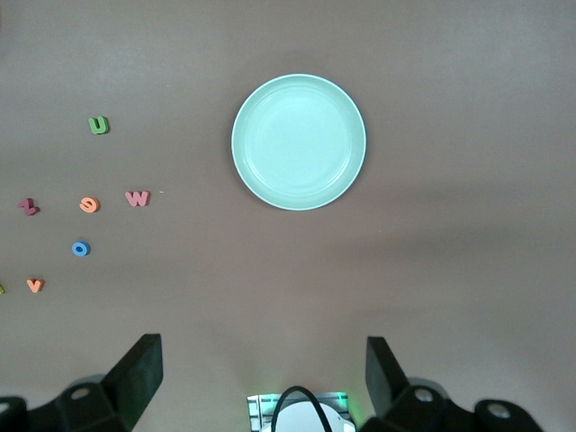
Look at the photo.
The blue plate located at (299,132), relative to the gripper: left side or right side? To grasp the blue plate located at (299,132), the jaws have to slide right.
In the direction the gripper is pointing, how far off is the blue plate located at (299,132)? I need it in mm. The approach-axis offset between the TCP and the blue plate located at (299,132) is 386 millimeters.
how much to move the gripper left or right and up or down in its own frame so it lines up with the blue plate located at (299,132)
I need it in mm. Aligning the claw with the blue plate located at (299,132) in gripper coordinates takes 28 millimeters right and 145 millimeters up.
